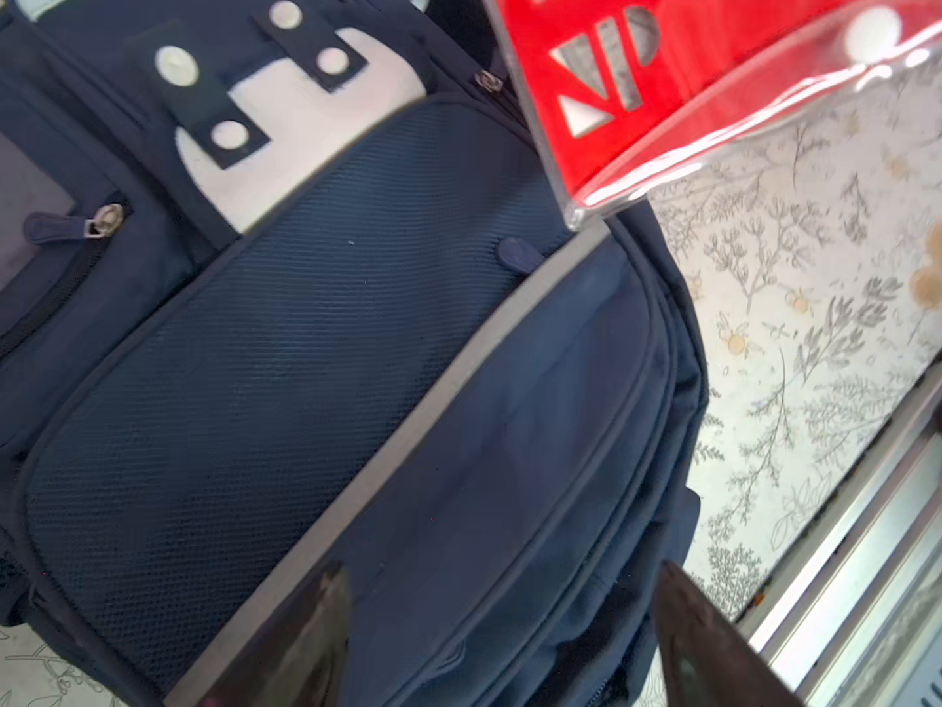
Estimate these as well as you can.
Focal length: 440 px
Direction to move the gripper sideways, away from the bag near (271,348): right.
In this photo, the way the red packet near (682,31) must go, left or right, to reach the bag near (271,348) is left.
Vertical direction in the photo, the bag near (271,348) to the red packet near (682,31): up.
